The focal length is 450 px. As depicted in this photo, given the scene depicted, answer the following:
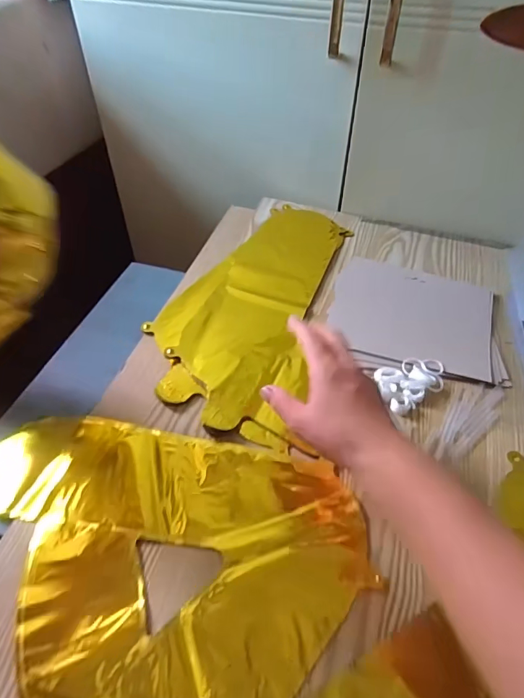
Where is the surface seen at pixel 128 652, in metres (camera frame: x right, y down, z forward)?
(-0.099, 0.225, 0.334)

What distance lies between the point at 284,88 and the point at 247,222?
0.720 feet

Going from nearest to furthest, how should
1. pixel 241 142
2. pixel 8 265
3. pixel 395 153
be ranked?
pixel 8 265
pixel 395 153
pixel 241 142

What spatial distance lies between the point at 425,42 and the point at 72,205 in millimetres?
811

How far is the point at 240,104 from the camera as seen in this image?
734 millimetres

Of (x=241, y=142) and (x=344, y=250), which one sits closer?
(x=344, y=250)

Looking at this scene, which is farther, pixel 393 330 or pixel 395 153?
pixel 395 153

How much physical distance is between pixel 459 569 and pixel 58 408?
1.453 ft

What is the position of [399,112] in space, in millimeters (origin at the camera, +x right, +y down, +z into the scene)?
(193, -332, 625)

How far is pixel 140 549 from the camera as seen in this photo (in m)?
0.383

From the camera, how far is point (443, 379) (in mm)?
507

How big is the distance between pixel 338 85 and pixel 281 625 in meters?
0.715

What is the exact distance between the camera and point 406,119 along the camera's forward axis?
629mm

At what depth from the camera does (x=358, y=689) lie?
0.325 metres

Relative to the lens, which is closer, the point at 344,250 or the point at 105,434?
the point at 105,434

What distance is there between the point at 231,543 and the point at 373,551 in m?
0.123

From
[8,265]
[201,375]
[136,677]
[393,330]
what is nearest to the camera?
[8,265]

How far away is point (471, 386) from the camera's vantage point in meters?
0.507

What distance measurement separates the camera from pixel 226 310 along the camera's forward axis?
57.5cm

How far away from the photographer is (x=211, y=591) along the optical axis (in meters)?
0.360

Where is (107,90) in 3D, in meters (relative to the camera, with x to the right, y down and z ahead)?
(-0.276, -0.463, 0.788)

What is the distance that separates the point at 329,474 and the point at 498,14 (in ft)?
1.823

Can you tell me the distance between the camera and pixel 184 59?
709mm
